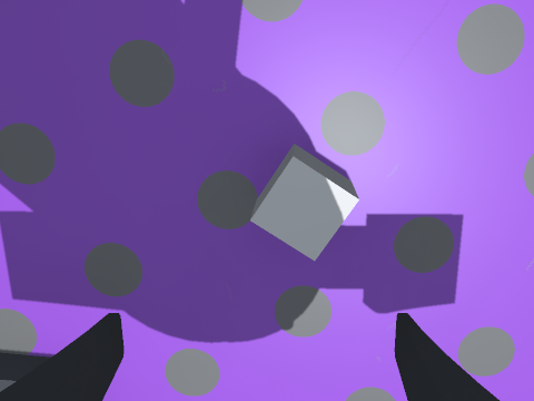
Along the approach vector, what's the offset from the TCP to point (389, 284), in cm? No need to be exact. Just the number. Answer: 2
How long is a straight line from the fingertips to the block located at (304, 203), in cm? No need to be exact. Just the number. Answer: 4
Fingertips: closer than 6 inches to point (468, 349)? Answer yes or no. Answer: Yes
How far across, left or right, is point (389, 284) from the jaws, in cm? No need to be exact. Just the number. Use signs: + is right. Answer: 4
